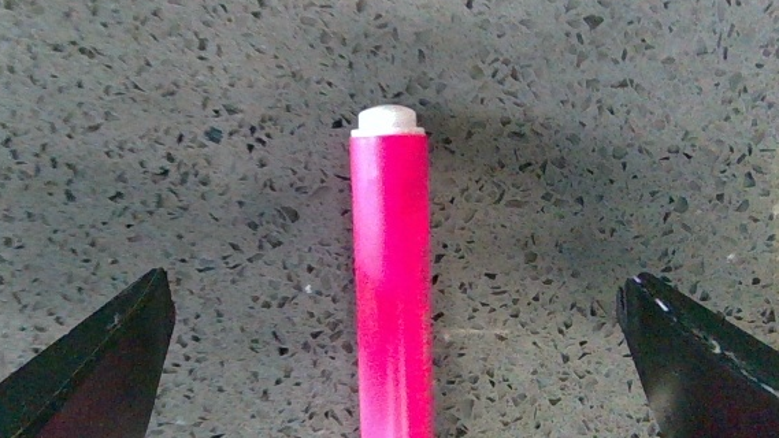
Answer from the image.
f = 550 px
How far forward until the jaws are level with the pink pen @ x=388, y=144 (mm)? A rough figure will do. Answer: 16 millimeters.
Horizontal and vertical move so the jaws point at the pink pen @ x=388, y=144 (mm)? A rough figure will do. Answer: 1 millimeter to the right and 21 millimeters up.
